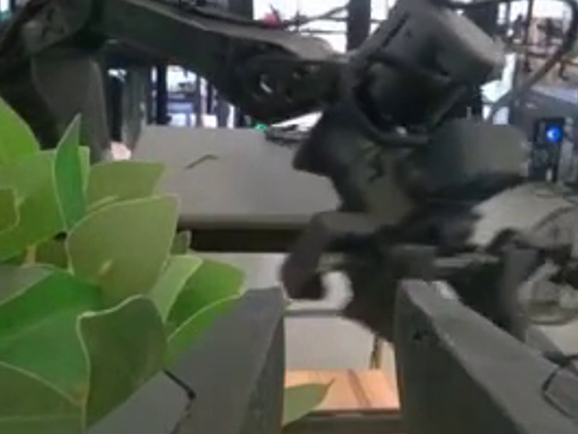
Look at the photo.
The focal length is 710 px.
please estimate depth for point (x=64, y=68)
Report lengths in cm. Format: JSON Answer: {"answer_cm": 58.8}
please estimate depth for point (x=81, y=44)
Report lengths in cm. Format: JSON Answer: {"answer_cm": 57.9}
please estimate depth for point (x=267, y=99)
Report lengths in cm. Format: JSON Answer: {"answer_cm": 48.3}
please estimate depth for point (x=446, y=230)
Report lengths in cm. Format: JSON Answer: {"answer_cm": 41.2}
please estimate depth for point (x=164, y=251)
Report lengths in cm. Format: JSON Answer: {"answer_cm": 13.5}
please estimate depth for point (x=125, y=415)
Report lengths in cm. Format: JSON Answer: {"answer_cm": 6.4}
